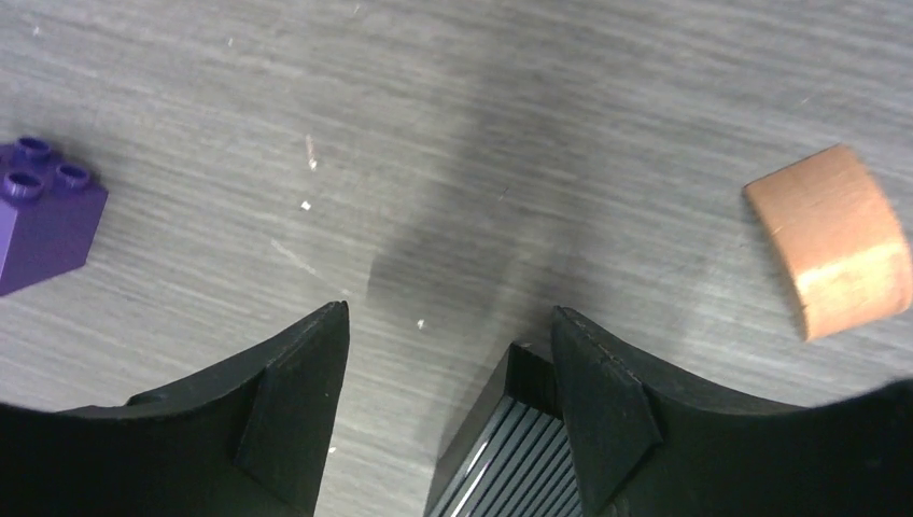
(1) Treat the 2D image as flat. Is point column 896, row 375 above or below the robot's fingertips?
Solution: below
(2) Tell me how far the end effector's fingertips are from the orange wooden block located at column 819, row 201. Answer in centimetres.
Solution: 10.6 centimeters
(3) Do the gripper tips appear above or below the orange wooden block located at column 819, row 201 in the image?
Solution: below
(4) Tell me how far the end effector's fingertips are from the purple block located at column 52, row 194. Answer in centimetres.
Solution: 13.6 centimeters
